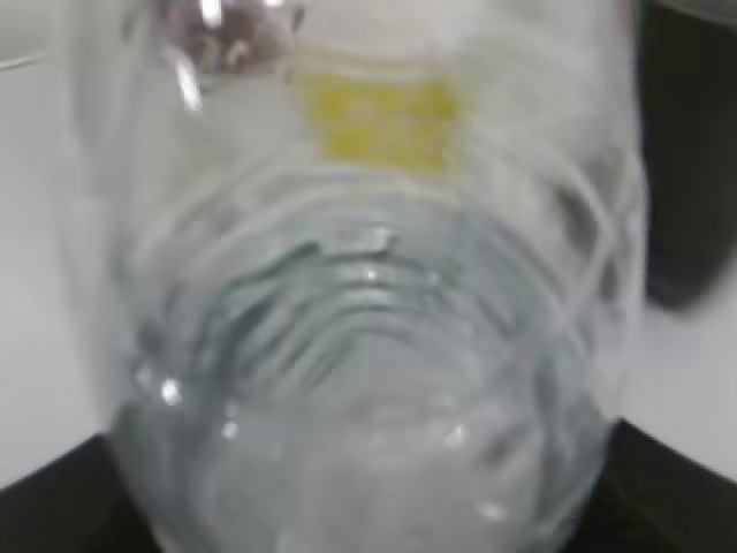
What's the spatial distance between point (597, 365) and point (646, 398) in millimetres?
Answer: 16 millimetres.
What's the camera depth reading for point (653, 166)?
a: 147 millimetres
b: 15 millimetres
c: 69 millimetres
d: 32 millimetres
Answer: a
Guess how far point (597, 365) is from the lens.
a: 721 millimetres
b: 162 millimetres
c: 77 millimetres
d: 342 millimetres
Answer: b
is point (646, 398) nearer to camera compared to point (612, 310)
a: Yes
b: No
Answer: a
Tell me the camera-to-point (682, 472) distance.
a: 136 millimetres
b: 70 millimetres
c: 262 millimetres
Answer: b
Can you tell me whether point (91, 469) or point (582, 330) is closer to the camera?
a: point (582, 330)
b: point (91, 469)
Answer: b
